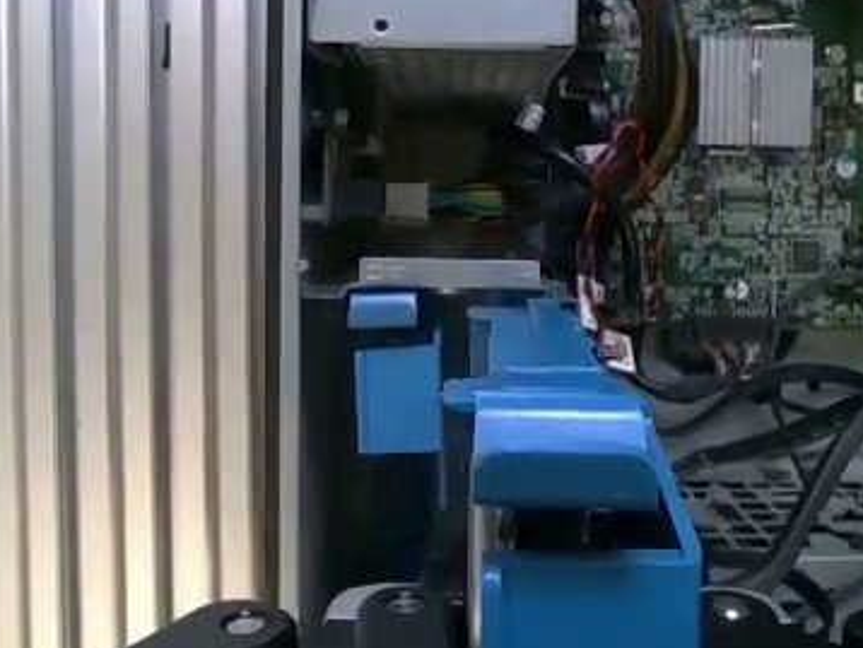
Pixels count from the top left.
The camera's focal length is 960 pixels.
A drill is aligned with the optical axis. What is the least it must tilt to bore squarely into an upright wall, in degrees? 84°
